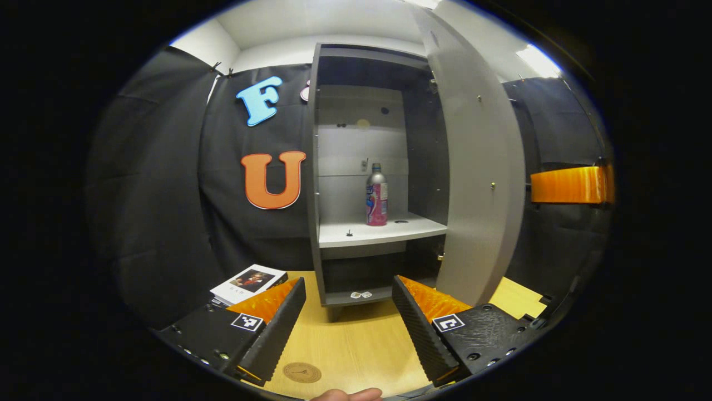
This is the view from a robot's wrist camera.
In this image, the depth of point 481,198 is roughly thirty-one centimetres.
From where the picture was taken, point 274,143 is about seventy-five centimetres away.
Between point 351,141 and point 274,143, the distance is forty centimetres.
